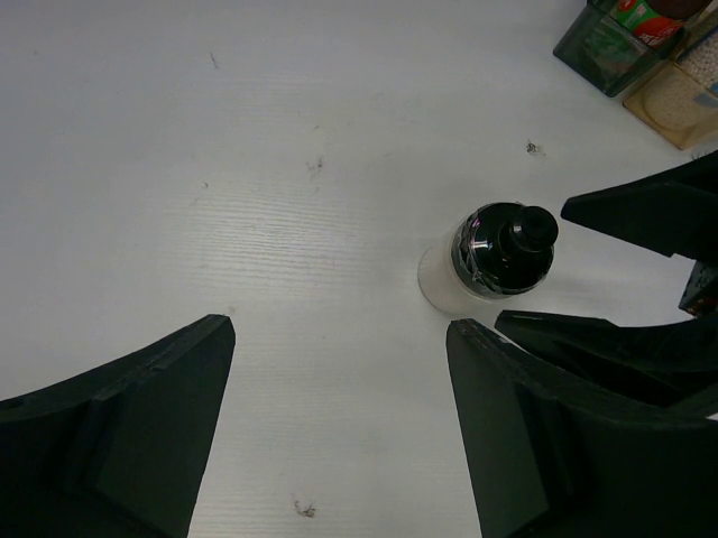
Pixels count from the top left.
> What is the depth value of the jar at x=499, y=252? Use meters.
0.245 m.
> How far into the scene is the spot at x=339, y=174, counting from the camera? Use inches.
14.7 in.
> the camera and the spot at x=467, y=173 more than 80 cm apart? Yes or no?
No.
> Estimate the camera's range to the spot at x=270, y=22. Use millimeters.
394 mm.
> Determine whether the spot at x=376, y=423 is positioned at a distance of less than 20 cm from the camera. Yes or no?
No.
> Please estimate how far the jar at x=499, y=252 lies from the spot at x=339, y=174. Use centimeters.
17.5 cm.
